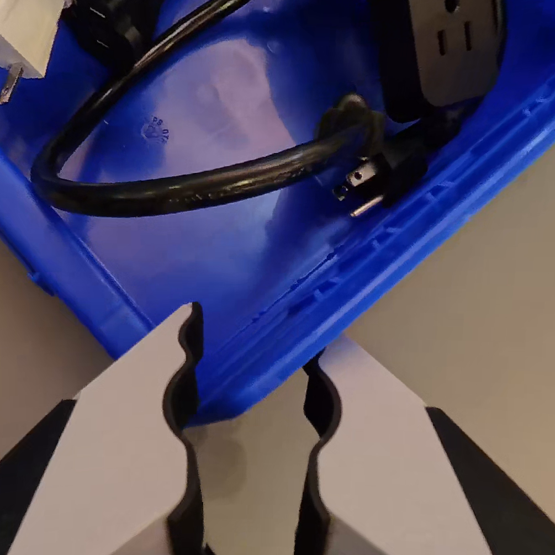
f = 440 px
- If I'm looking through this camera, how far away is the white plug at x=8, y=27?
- about 6.1 in
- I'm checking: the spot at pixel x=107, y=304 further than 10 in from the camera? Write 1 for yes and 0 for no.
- 0
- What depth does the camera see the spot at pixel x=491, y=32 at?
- about 7.5 in
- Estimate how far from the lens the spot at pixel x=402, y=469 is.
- about 3.0 in
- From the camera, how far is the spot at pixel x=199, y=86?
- about 8.6 in
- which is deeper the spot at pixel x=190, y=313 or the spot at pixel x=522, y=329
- the spot at pixel x=522, y=329
